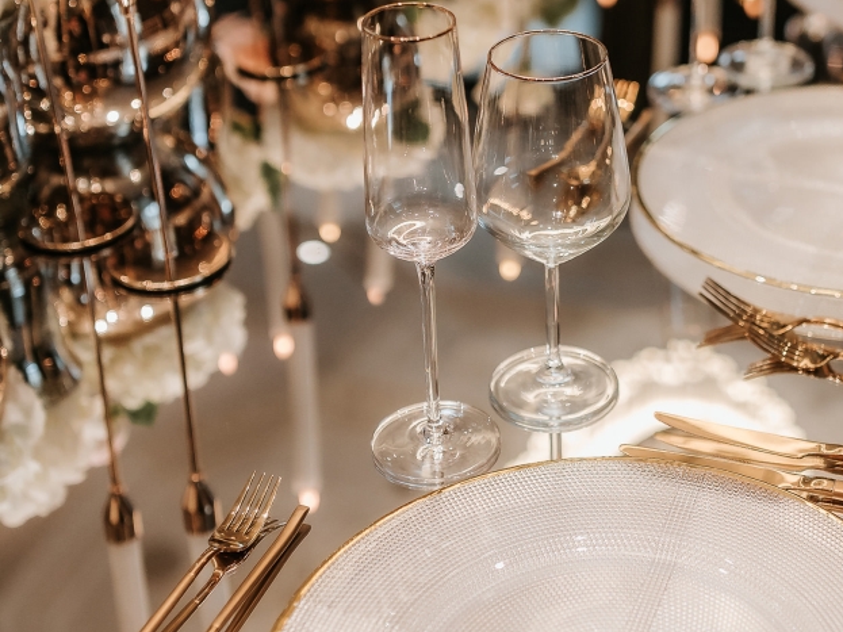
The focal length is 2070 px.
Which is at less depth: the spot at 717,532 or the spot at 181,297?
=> the spot at 717,532
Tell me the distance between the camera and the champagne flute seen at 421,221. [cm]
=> 114 centimeters
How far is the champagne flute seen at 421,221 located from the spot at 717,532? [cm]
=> 24 centimeters
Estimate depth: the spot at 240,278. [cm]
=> 132 centimeters
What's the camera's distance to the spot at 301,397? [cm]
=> 121 centimeters
